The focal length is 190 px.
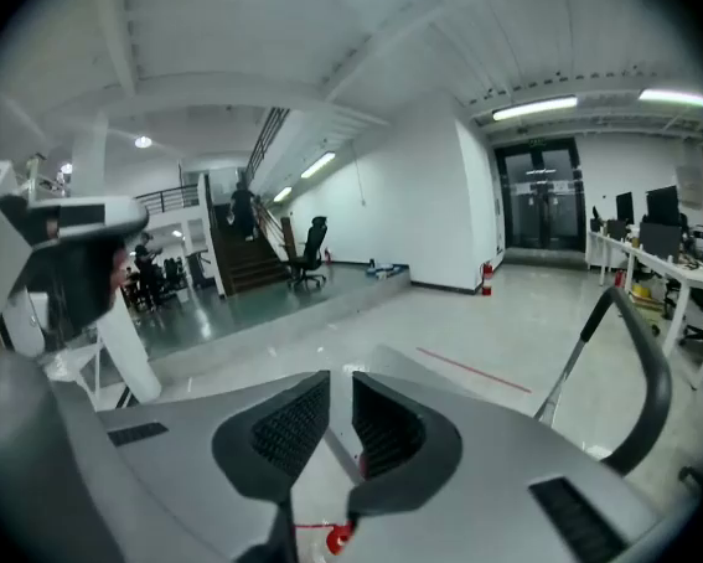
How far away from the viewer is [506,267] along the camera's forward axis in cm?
322.1

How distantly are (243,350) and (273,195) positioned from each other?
4.906 meters

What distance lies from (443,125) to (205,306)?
14.099 feet

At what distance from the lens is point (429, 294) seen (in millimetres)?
2570

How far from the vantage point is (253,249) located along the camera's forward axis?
150.42 inches

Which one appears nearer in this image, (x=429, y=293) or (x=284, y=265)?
(x=429, y=293)

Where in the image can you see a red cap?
[339, 537]

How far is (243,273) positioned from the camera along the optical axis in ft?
11.023

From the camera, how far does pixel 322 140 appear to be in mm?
2884

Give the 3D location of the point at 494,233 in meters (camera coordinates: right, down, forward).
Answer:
(2.480, -0.823, 2.788)

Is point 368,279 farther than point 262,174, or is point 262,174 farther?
point 262,174

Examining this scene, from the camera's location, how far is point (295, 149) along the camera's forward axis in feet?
8.635

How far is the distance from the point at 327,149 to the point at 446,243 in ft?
9.438

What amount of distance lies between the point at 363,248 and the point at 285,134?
247.1cm

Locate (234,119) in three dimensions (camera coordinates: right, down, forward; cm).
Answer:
(-322.2, -457.8, 372.7)

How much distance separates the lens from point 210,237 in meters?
2.710

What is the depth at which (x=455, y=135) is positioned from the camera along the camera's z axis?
181.9 cm

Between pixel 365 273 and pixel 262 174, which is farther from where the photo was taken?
pixel 262 174
